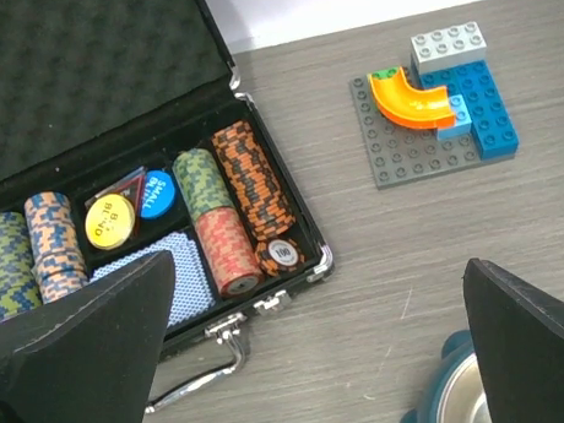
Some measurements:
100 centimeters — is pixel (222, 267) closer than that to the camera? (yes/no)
Yes.
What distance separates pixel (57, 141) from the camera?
About 52.8 centimeters.
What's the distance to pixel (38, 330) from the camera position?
About 9.5 centimeters.
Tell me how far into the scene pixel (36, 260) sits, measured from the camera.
About 48.1 centimeters.
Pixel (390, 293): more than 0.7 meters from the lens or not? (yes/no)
No.
